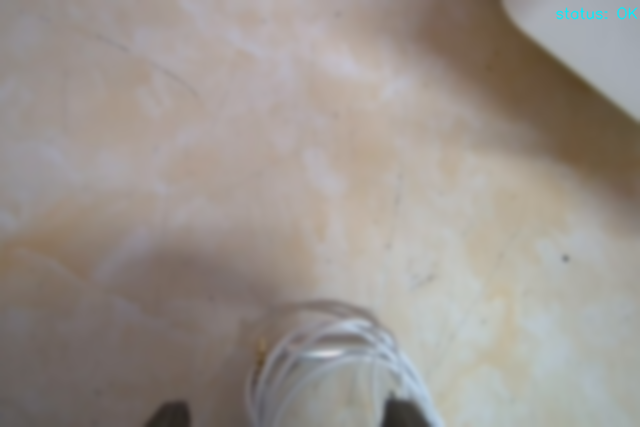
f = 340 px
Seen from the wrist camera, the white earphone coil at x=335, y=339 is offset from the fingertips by 2.1 centimetres to the right.
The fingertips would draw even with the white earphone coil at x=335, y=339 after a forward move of 4.3 centimetres.
